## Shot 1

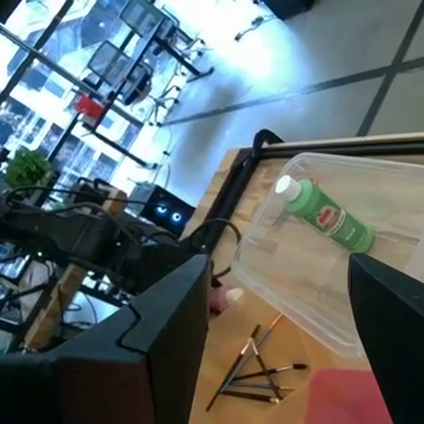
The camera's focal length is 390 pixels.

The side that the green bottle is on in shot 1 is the right.
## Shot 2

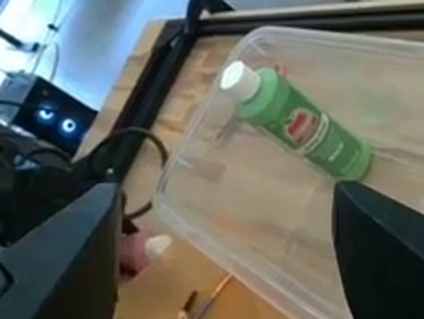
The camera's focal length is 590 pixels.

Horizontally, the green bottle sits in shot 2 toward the right.
